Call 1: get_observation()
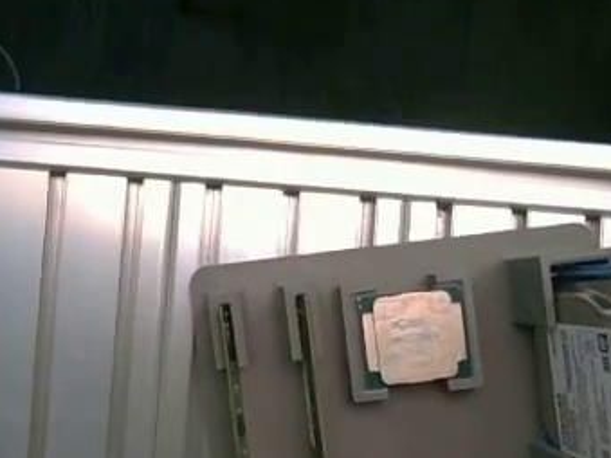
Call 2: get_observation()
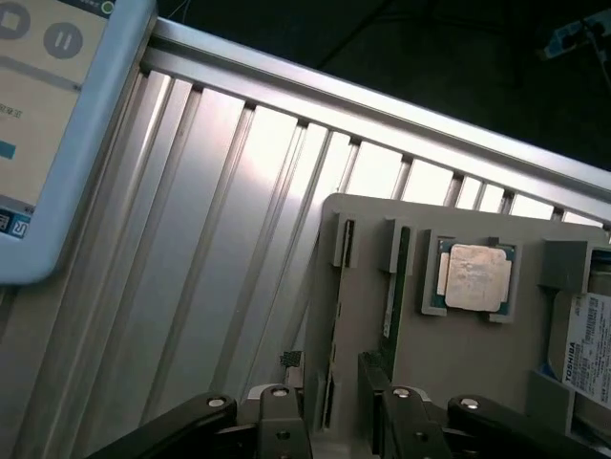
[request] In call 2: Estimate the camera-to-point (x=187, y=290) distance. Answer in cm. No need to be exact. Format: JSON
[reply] {"estimate_cm": 27}
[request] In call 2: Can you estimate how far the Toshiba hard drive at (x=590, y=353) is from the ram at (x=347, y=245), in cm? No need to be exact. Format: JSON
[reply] {"estimate_cm": 16}
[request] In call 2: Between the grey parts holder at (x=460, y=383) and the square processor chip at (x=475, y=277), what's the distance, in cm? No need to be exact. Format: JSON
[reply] {"estimate_cm": 8}
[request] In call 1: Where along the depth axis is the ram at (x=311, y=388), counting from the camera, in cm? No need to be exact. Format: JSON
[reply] {"estimate_cm": 34}
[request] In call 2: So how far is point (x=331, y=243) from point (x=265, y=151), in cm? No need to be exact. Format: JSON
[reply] {"estimate_cm": 8}
